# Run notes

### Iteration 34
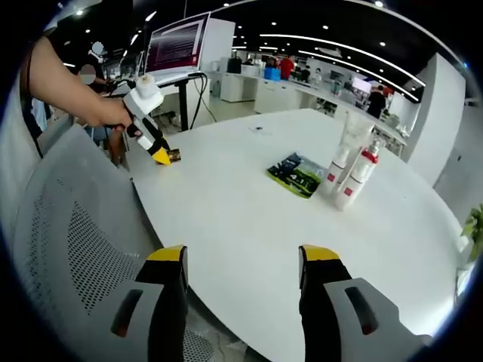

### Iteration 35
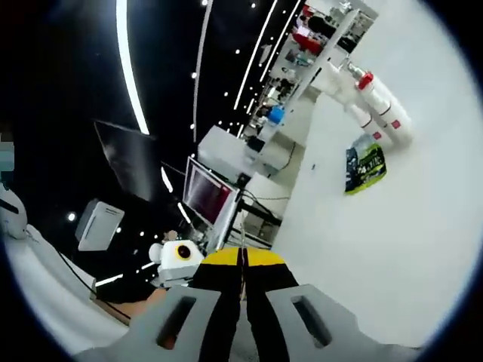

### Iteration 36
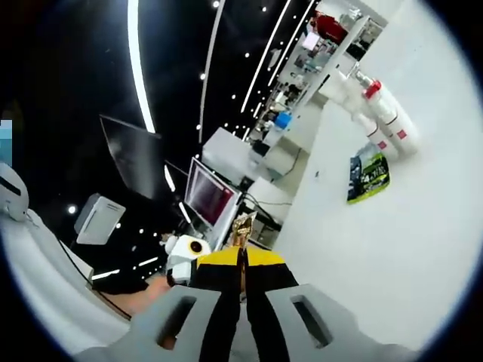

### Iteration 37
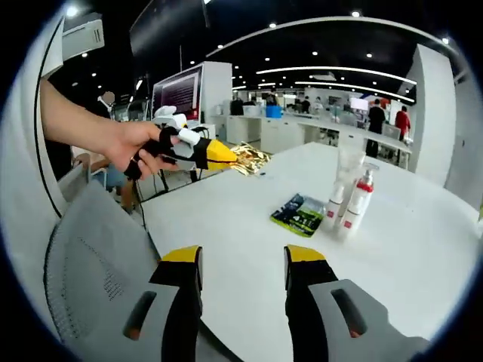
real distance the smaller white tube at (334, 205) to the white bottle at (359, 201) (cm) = 5.5
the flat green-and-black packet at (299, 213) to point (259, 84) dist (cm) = 586.9
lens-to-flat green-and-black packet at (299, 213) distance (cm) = 36.9
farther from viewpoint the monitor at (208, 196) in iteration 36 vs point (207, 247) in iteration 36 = monitor at (208, 196) in iteration 36
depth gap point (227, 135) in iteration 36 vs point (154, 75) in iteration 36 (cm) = 313.2
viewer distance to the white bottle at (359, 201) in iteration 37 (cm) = 23.3
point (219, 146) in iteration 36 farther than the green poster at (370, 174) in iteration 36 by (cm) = 448.7
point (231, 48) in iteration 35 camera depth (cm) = 302.5
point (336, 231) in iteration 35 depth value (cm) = 25.7
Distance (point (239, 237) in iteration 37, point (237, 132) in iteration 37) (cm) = 353.5
